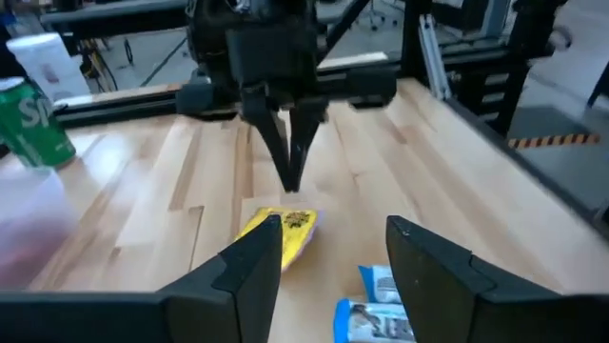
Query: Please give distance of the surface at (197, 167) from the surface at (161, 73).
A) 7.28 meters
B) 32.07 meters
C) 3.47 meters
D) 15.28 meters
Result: C
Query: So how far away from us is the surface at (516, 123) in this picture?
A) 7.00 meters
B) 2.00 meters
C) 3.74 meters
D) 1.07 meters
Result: B
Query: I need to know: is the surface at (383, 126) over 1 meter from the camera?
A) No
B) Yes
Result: A
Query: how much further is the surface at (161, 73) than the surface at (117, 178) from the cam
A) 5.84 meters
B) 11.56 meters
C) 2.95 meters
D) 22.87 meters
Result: C
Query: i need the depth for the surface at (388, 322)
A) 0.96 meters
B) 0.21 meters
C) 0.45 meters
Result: B
